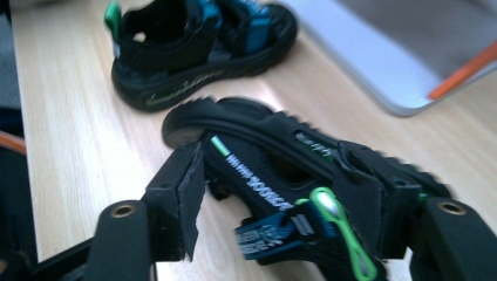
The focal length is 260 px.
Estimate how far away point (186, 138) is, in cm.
16.2
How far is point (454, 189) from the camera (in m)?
0.20
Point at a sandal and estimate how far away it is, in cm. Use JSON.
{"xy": [190, 43], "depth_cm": 20.6}
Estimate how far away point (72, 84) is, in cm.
26.5
